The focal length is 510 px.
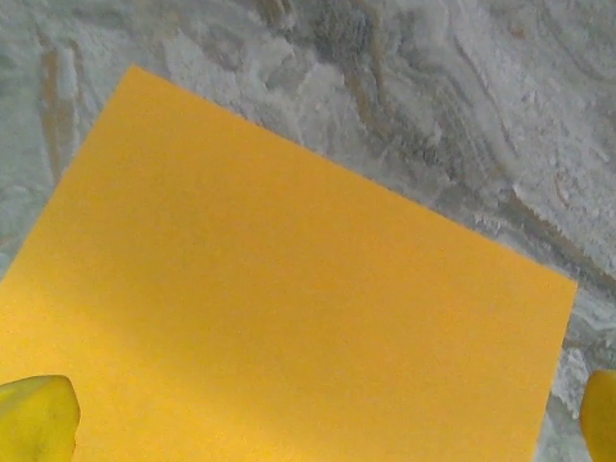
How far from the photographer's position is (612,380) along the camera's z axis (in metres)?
0.084

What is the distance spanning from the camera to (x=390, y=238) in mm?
193

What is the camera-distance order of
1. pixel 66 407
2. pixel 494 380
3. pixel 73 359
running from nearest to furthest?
pixel 66 407, pixel 73 359, pixel 494 380

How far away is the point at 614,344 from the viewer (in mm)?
207

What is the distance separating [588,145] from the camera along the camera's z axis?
22.0cm

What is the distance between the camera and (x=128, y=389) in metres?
0.167

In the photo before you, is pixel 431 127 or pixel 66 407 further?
pixel 431 127

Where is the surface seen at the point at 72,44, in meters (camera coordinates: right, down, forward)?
(-0.086, -0.068, 0.182)

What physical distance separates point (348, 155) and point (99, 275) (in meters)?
0.100

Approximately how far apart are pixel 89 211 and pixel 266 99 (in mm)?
76

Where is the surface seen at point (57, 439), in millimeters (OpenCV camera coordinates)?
(-44, 37, 90)

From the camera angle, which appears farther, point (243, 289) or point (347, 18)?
point (347, 18)

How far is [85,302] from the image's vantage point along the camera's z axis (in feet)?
0.553

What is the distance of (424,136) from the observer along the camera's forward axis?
0.671 feet

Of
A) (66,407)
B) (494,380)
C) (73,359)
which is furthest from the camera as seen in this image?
(494,380)

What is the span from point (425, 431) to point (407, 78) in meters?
0.138

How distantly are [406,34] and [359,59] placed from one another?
0.025 m

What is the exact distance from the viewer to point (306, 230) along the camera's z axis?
0.187 meters

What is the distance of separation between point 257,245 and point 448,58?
11.6 centimetres

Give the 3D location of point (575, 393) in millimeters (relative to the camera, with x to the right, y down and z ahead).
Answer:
(107, 65, 199)

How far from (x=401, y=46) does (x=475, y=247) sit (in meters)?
0.089

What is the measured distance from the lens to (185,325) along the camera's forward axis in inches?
6.84
